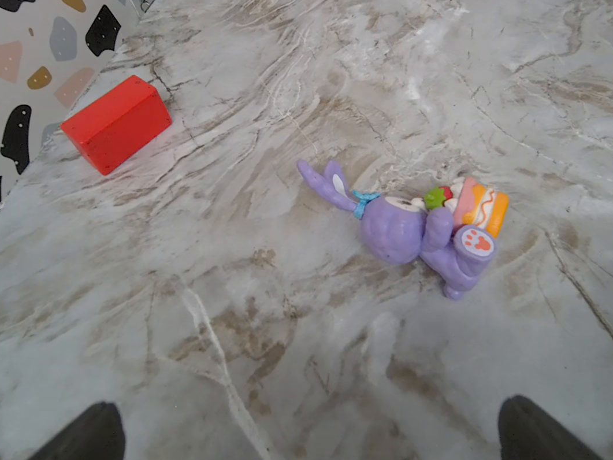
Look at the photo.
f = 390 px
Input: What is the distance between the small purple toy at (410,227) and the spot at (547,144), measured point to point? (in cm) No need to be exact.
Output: 12 centimetres.
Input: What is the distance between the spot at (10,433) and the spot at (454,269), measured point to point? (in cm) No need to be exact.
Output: 20 centimetres.
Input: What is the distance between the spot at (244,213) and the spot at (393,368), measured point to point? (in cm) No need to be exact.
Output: 11 centimetres.
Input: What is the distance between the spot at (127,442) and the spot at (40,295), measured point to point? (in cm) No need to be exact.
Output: 10 centimetres.
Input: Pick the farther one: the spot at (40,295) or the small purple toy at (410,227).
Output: The spot at (40,295).
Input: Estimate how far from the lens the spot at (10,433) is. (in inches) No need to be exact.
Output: 7 inches.
